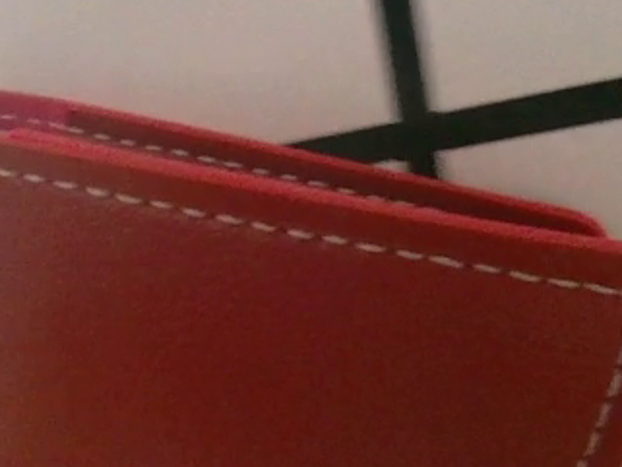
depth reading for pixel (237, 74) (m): 0.082
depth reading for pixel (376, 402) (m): 0.065
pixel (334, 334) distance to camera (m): 0.063
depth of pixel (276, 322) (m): 0.064
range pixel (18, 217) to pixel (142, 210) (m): 0.012
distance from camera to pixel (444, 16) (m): 0.077
